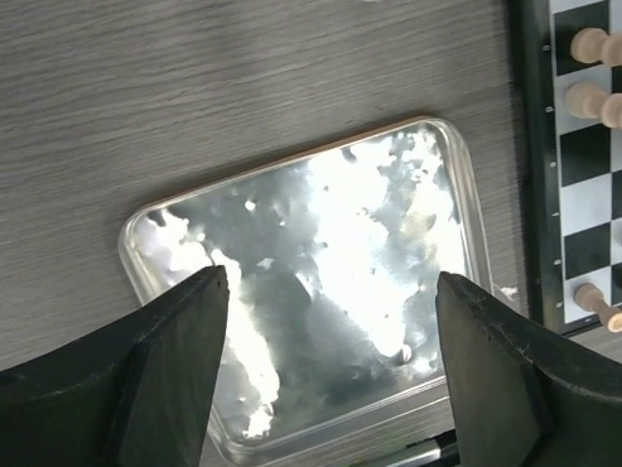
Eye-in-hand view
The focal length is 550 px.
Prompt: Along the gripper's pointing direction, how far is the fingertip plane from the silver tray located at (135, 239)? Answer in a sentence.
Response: Only counting the approach direction, the silver tray is forward of the fingertip plane by 8.6 cm.

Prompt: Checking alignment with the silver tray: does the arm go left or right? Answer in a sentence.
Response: To reach the silver tray, the hand has to go left.

